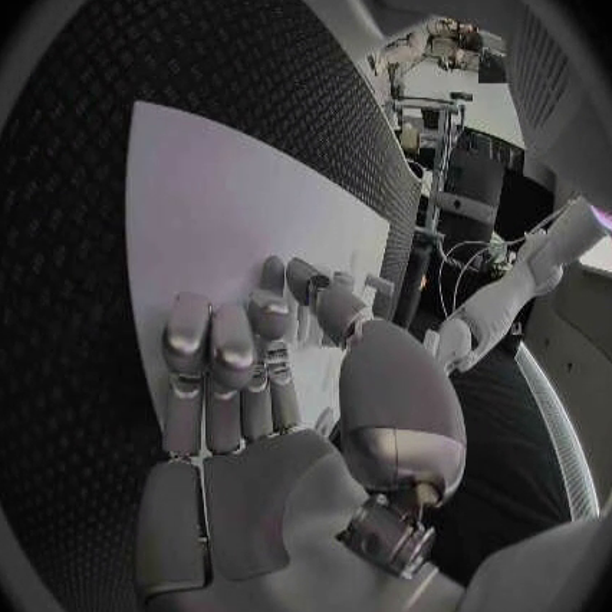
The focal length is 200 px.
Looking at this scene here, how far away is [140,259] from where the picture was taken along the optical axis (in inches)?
2.58

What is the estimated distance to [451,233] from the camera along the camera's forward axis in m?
0.88

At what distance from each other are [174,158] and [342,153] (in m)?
0.15

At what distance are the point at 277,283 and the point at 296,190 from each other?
57mm

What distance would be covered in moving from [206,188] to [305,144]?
0.08 meters

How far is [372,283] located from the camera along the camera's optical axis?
273 mm

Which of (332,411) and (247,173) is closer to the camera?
(247,173)

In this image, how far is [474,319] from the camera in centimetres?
34.9

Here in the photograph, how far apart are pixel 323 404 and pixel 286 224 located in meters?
0.25

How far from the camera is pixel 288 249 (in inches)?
5.59

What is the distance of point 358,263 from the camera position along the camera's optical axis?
254 millimetres

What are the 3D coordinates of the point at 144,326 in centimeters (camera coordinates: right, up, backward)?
(-7.8, -0.7, -7.3)

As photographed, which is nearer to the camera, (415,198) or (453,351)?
(453,351)

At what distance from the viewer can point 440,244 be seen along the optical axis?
0.86m

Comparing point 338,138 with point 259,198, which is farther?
point 338,138

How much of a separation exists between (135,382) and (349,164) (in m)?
0.23

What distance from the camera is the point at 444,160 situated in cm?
76.8

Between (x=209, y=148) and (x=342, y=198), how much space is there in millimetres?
137

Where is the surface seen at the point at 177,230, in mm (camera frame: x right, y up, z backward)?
(-60, 29, -77)

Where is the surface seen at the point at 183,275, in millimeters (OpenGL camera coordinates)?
(-62, 13, -85)

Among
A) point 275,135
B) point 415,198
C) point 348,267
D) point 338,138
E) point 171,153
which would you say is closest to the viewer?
point 171,153

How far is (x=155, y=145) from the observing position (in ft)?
0.19

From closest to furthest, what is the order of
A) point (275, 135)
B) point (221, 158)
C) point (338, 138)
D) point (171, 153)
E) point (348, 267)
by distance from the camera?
1. point (171, 153)
2. point (221, 158)
3. point (275, 135)
4. point (338, 138)
5. point (348, 267)
